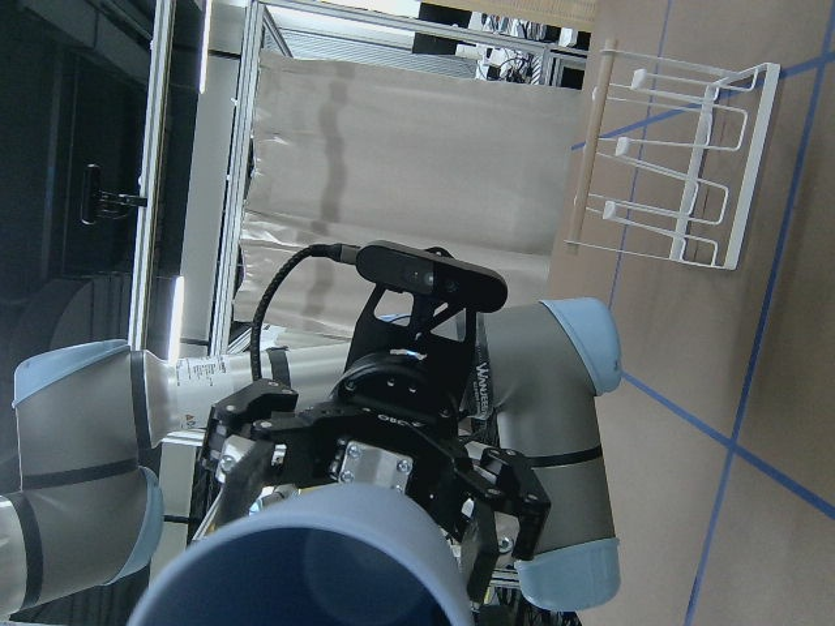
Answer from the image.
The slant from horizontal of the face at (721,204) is 1 degree.
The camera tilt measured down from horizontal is 4 degrees.
